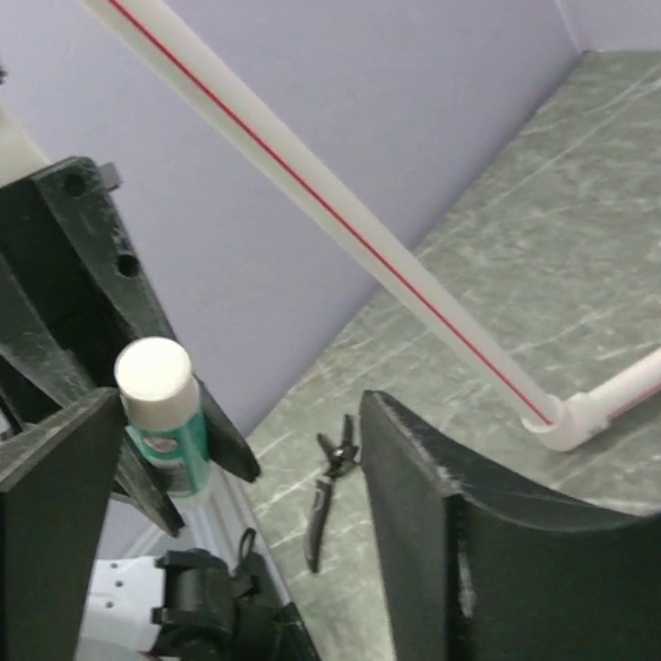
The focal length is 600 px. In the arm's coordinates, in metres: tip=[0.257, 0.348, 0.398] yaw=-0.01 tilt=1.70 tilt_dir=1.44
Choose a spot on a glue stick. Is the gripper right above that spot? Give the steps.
Glue stick: pixel (150, 371)
Going straight down, the gripper lands at: (242, 402)
Gap right in the picture ≈ -0.009 m
Gap up in the picture ≈ 0.000 m
Picture right, in the arm's axes = (cos(yaw), sin(yaw)) = (cos(-0.01), sin(-0.01)) = (1.000, -0.010)
Picture up, in the arm's axes = (-sin(yaw), cos(yaw)) = (0.010, 1.000)
Move = gap right · picture right + gap up · picture up = -0.009 · (1.000, -0.010) + 0.000 · (0.010, 1.000) = (-0.009, 0.000) m
Target = tip + move = (0.257, 0.348) + (-0.009, 0.000) = (0.248, 0.348) m
Length of the move = √((-0.009)² + 0.000²) = 0.009 m
Lined up (within 0.02 m)? 0.009 < 0.02, so yes
